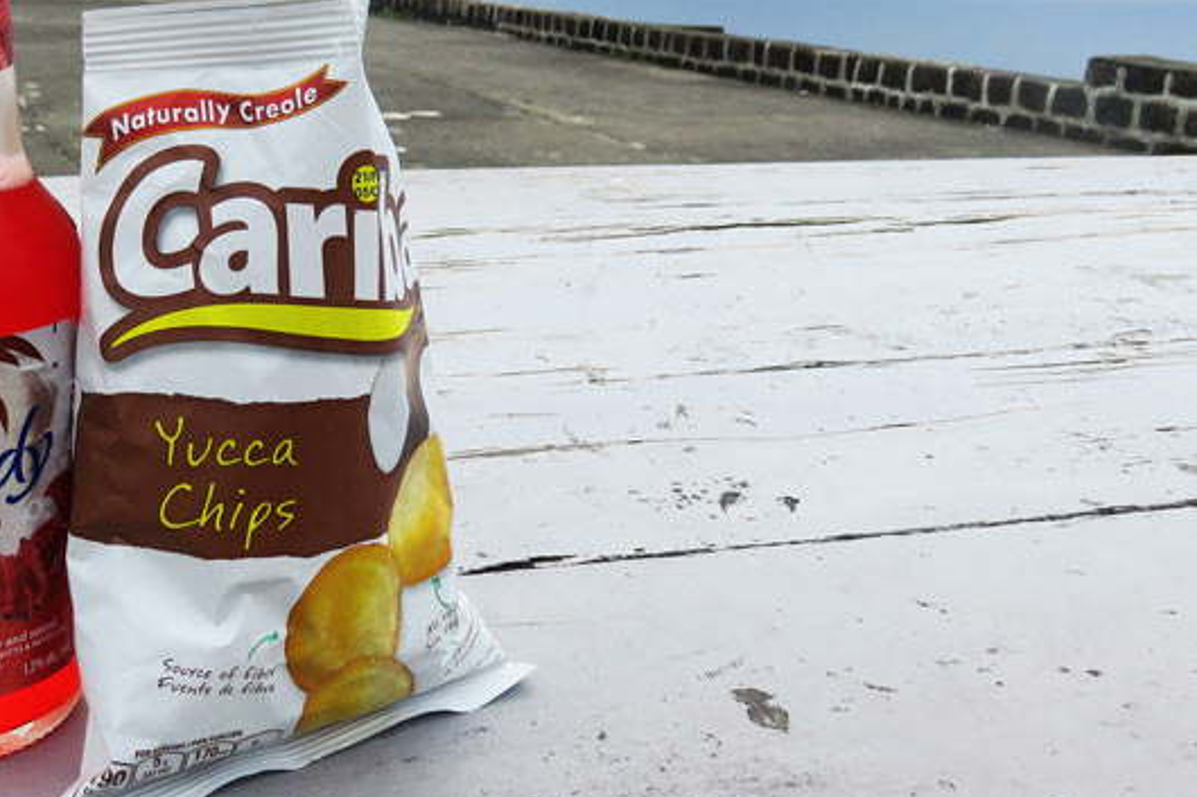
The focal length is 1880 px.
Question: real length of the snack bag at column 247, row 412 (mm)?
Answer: 172 millimetres

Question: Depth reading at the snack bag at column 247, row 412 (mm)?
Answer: 416 millimetres

